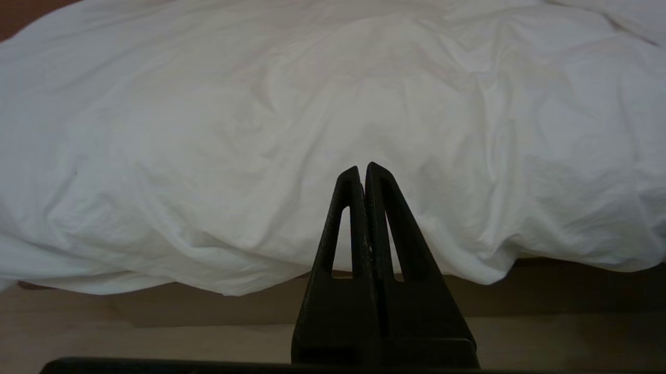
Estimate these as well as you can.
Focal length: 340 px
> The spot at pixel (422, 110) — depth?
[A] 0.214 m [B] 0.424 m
B
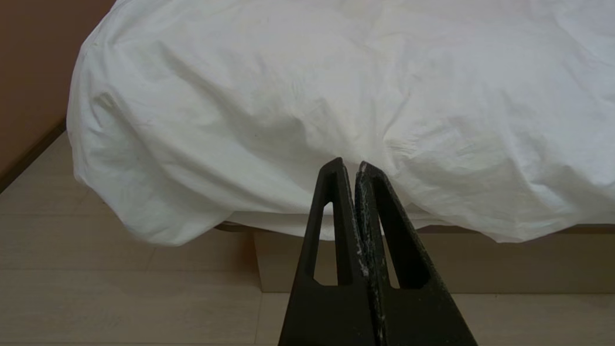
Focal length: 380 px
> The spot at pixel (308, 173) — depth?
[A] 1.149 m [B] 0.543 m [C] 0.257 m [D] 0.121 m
B
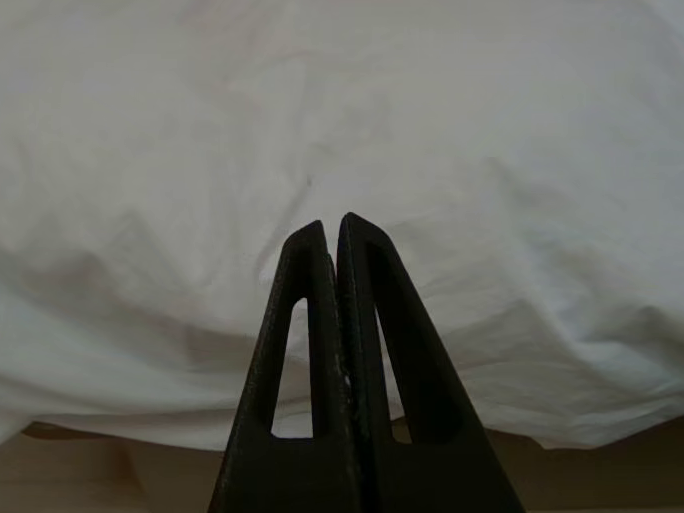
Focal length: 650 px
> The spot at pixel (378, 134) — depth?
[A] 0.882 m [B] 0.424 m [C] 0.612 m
B
